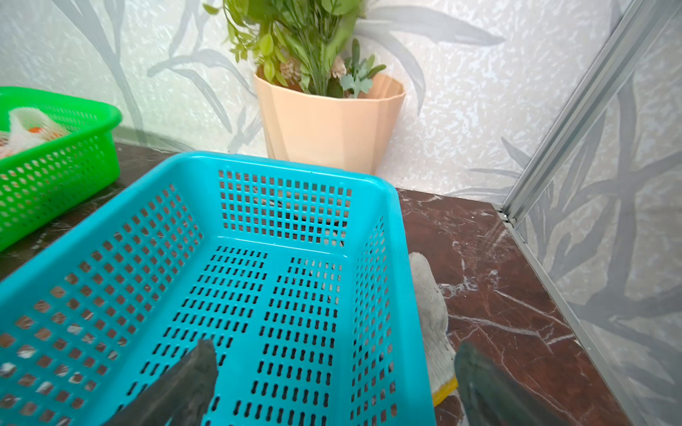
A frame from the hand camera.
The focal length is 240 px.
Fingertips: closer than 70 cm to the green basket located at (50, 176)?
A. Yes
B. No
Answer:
A.
